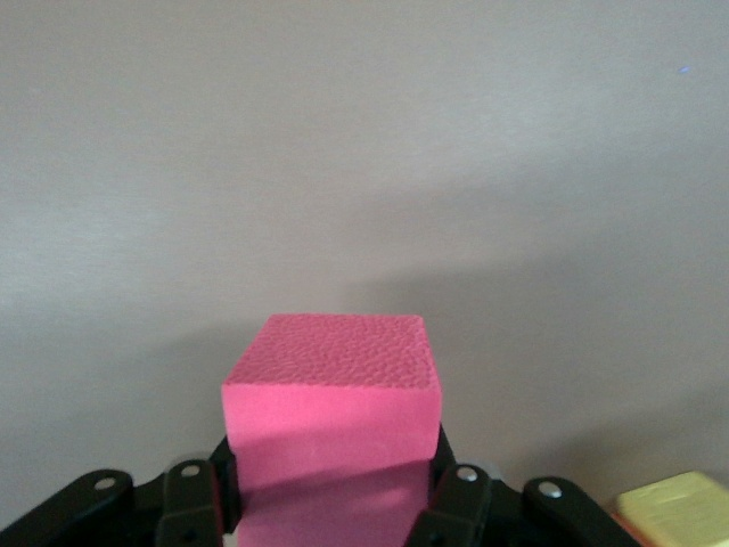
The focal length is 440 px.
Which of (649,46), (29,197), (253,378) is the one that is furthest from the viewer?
(649,46)

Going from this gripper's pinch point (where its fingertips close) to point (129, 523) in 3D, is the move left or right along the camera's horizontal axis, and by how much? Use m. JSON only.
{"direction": "left", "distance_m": 0.046}

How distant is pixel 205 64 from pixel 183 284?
0.417ft

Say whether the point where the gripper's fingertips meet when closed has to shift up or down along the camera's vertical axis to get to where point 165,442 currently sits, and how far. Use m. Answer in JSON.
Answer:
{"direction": "down", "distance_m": 0.040}

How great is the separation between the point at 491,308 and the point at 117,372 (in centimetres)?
23.7

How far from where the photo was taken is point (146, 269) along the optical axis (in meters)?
0.26

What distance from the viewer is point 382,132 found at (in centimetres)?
26.9

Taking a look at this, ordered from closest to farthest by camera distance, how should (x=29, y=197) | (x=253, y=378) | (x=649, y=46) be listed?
(x=253, y=378), (x=29, y=197), (x=649, y=46)

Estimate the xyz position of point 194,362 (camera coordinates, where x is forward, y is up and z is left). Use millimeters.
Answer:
(270, -52, 107)

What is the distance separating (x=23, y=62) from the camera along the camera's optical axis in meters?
0.24

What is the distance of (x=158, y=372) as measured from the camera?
26.7 centimetres

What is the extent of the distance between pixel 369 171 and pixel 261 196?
67 millimetres

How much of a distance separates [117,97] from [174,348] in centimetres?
14.7

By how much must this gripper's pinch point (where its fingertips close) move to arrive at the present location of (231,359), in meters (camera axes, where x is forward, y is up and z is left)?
(0.108, 0.012, 0.074)

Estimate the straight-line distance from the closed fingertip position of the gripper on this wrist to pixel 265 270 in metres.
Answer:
0.14

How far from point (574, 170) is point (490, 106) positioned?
7.1cm

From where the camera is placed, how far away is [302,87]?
0.26 m

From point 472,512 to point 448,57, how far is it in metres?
0.26

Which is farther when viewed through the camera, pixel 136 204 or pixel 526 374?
pixel 526 374

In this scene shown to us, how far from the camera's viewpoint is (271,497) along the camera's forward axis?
12.4 cm

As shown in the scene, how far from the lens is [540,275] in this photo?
29.6 centimetres

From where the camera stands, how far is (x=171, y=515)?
0.298 feet

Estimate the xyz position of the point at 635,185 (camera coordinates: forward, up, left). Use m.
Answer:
(0.298, 0.063, -0.181)

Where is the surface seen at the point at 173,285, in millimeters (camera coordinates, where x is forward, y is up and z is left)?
(262, -4, 116)

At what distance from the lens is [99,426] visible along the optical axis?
266mm

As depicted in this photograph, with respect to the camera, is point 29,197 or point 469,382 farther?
point 469,382

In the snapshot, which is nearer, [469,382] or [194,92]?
[194,92]
